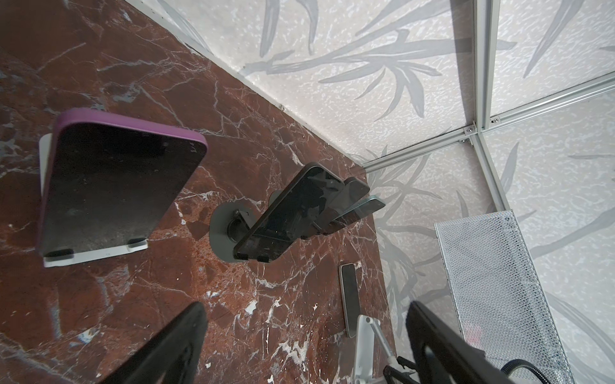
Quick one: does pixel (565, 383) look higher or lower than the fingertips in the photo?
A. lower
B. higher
A
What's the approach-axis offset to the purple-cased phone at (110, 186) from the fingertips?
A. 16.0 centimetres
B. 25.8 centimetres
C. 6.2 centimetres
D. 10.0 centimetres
C
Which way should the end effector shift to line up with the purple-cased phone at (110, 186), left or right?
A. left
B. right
A
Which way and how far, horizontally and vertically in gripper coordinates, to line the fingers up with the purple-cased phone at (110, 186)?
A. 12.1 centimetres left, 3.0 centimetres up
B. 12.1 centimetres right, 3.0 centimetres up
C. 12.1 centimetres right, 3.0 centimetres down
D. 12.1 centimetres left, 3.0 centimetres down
A
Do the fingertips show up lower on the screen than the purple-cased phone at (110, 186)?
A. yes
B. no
A
